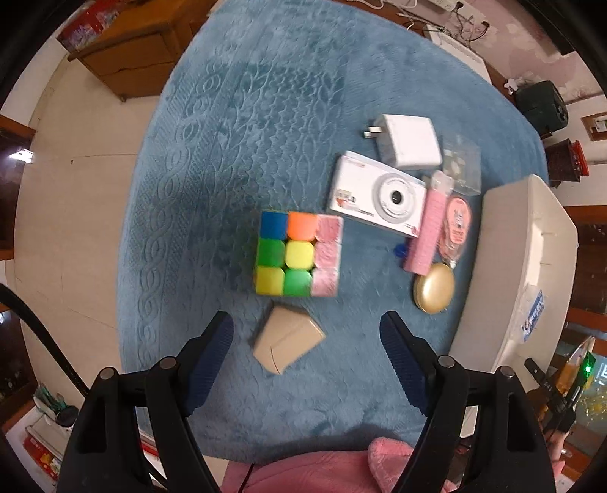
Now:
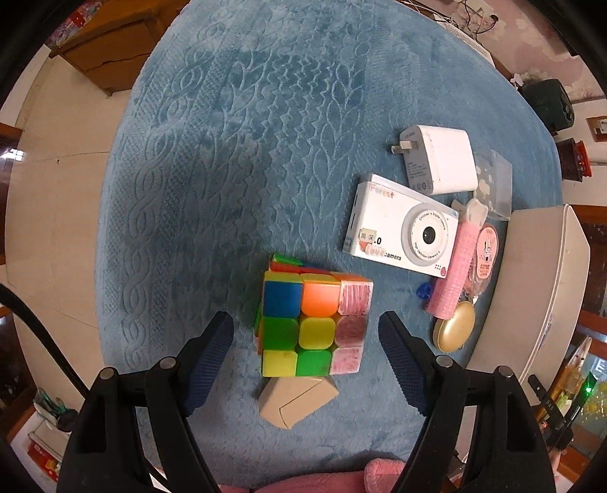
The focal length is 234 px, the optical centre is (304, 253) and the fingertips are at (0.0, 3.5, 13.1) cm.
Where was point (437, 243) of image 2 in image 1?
[405, 204]
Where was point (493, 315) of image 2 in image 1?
[474, 285]
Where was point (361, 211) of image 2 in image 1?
[338, 176]
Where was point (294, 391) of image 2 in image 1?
[283, 329]
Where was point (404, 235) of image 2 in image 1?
[374, 196]
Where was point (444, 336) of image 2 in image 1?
[424, 295]
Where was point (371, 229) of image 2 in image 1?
[346, 190]
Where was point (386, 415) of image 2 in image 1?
[375, 379]
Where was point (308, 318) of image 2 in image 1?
[292, 241]
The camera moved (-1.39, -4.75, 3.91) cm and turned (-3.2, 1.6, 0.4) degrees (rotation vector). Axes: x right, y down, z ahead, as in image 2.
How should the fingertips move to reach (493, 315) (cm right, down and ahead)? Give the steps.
Same point in image 1: (474, 285)
Lens distortion: too large to triangulate
Depth by eye ≈ 19.1 cm
Right of the camera ≈ 21.1 cm
Down from the camera ≈ 6.9 cm
Offset = (right, down, depth) - fingertips = (21.1, 6.9, 19.1) - (0.0, 3.5, 13.1) = (21.1, 3.4, 6.0) cm
Would the fingertips close on that exact spot? no
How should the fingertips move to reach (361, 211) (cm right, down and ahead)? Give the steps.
Same point in image 1: (338, 176)
Lens distortion: small
Corrected for the turn = (338, 176) rotated by (3.2, -1.6, -0.4) degrees = (331, 161)
Disparity in y = 161 - 211 = -50 px
Pixels from centre = 161 - 253 = -92 px
Depth = (focal length · move down - pixels from centre · move ahead) / disparity = (234 · (-4.75) - (-92) · 3.91) / (-50) = (-1111.5 - (-359.72)) / (-50) = -751.78 / (-50) = 15.0 cm
Right of the camera ≈ 3.8 cm
Down from the camera ≈ -2.8 cm
Offset = (right, down, depth) - fingertips = (3.8, -2.8, 15.0) - (0.0, 3.5, 13.1) = (3.8, -6.3, 1.9) cm
Would the fingertips close on that exact spot? no
